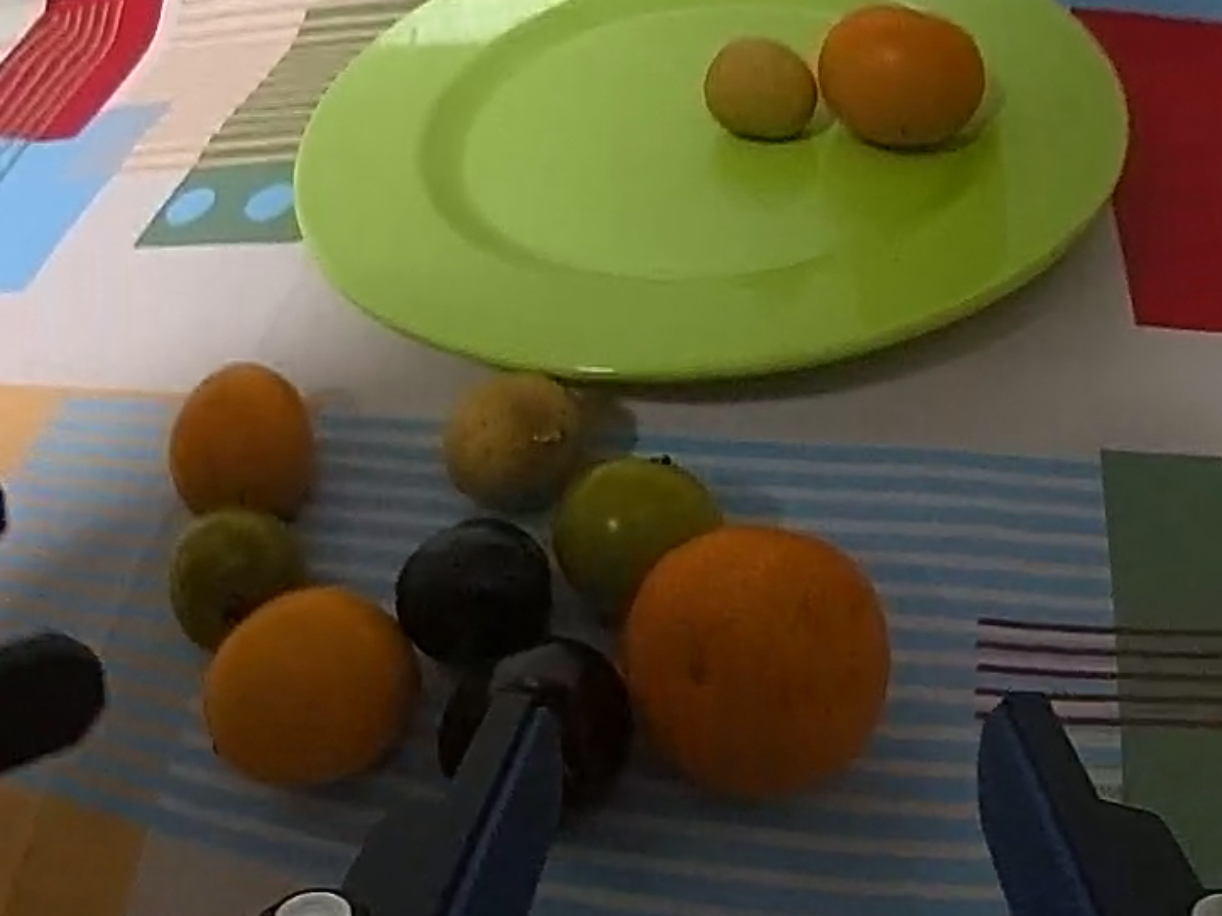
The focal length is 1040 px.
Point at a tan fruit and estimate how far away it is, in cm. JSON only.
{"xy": [511, 436], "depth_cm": 18.5}
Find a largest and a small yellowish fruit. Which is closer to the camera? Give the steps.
Largest: pixel (758, 683), depth ≈ 13.8 cm
Small yellowish fruit: pixel (758, 88), depth ≈ 25.1 cm
Compare the depths: 13.8 < 25.1
Answer: largest
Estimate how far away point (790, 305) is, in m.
0.209
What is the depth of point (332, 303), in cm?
24.0
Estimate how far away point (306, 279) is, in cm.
24.6
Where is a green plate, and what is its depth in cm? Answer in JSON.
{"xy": [551, 222], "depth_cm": 24.7}
